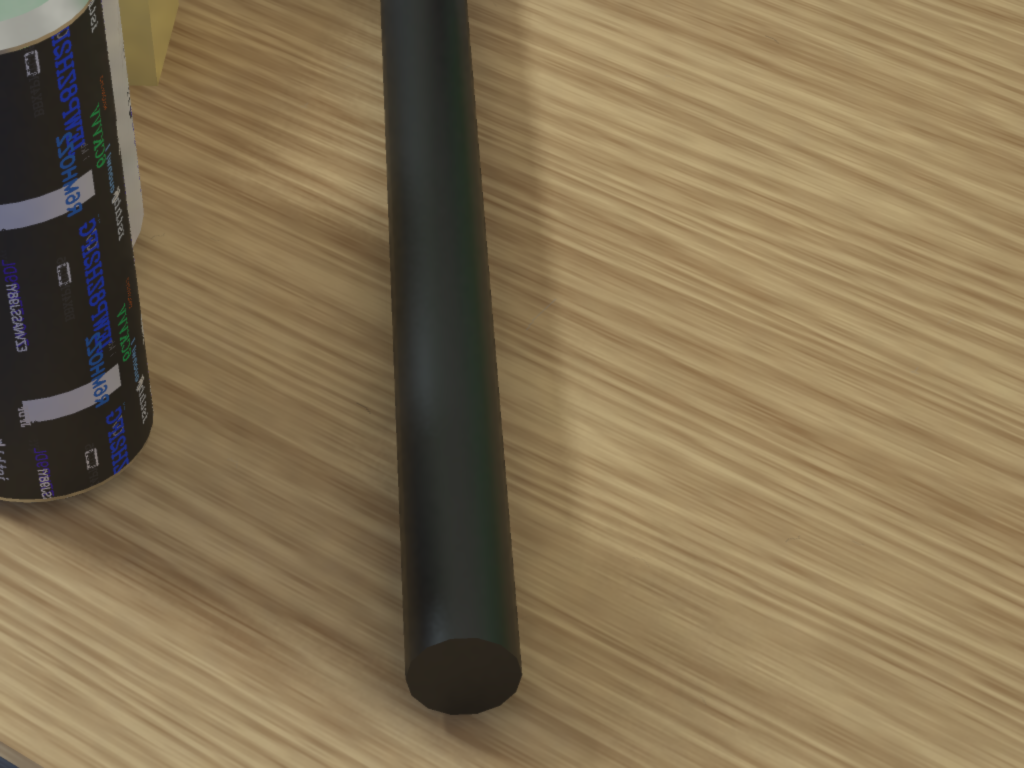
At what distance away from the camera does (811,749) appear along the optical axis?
549 millimetres

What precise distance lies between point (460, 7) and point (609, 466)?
0.172 meters

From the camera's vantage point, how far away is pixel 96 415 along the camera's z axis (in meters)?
0.590

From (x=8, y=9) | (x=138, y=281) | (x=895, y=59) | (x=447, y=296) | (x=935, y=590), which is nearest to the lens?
(x=8, y=9)

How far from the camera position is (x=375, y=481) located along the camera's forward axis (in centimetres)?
61.0

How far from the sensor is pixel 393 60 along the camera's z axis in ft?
2.308

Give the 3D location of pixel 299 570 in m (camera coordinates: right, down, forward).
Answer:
(-0.049, 0.043, 0.589)

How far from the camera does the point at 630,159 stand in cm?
70.5

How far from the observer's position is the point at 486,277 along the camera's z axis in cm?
63.8

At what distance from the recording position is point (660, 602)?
1.907ft

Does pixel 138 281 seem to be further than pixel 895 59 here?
No

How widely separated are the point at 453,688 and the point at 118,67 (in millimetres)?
188

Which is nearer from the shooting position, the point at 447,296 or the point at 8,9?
the point at 8,9

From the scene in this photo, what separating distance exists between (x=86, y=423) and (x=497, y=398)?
96mm

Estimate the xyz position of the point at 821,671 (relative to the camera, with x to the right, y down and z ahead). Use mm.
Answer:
(68, 63, 566)

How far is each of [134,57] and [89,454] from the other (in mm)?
169

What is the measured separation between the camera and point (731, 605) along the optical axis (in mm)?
581

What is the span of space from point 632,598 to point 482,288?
9.5cm

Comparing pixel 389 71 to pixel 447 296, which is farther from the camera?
pixel 389 71

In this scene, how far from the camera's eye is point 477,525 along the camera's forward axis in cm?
56.5

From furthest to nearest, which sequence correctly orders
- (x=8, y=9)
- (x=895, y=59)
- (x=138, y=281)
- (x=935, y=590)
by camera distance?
1. (x=895, y=59)
2. (x=138, y=281)
3. (x=935, y=590)
4. (x=8, y=9)

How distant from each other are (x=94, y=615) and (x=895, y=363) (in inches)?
8.22

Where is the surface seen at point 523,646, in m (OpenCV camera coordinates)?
(0.003, 0.059, 0.571)
